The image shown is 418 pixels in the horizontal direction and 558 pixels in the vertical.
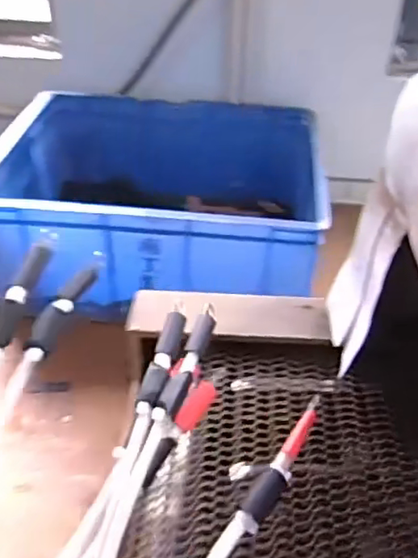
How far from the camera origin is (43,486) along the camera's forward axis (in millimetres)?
787

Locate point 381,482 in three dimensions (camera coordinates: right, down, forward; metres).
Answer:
(0.166, 0.194, 0.561)

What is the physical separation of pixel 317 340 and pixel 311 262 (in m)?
0.23

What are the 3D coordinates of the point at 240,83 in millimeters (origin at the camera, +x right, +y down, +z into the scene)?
(63, -386, 1119)

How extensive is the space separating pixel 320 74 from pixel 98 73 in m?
0.47

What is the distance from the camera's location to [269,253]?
87.6cm

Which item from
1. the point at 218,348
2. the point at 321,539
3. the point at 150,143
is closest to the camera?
the point at 321,539

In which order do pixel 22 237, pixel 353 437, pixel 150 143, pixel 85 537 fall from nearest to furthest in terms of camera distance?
pixel 85 537
pixel 353 437
pixel 22 237
pixel 150 143

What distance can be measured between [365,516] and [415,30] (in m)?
0.91

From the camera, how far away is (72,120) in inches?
45.87

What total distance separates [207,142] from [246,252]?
0.41 meters

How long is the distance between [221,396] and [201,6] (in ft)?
2.37

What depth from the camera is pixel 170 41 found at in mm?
1070

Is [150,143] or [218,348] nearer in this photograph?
[218,348]

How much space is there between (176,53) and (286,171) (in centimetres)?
32.0

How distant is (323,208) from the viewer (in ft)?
2.79

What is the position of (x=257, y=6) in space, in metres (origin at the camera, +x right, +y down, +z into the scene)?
(0.089, -0.498, 1.026)

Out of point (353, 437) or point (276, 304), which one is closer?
point (353, 437)

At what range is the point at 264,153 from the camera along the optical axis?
1188mm

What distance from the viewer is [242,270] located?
2.968 feet

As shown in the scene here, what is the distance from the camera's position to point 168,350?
415 mm

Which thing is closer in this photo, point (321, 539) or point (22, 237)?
point (321, 539)

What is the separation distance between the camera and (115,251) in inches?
35.18
